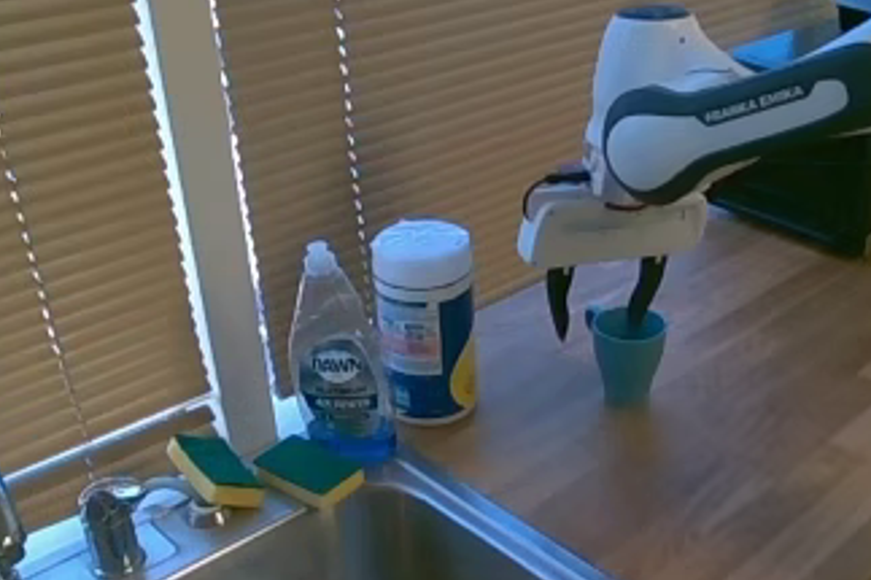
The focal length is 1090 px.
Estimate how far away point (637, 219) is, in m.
1.096
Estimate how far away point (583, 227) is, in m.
1.076
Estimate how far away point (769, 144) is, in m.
0.837
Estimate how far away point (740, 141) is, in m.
0.849
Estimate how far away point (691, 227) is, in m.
1.124
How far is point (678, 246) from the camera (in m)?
1.132
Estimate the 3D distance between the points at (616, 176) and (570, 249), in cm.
17.1
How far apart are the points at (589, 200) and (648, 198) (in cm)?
14.9
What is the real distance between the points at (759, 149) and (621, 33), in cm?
20.3
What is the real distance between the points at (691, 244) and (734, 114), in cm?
30.4
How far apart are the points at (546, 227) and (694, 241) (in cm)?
17.6
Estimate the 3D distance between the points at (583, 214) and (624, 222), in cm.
5.0
